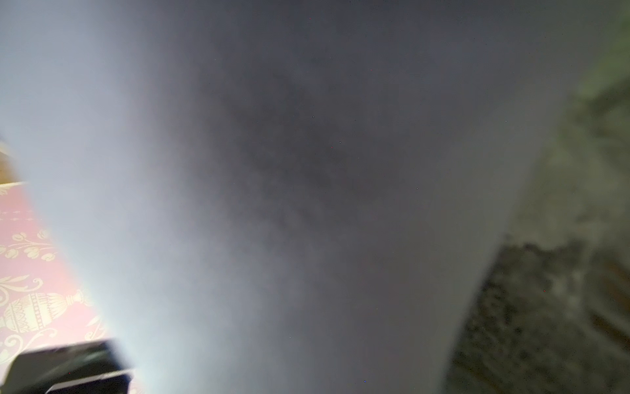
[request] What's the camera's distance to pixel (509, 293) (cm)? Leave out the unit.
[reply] 5.0
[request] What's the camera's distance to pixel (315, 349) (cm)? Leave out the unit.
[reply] 6.5
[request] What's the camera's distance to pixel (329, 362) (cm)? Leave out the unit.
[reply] 6.4
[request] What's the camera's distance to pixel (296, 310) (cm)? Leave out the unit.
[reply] 6.5
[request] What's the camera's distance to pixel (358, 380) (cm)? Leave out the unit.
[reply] 6.3
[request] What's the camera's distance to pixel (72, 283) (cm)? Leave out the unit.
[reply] 55.8
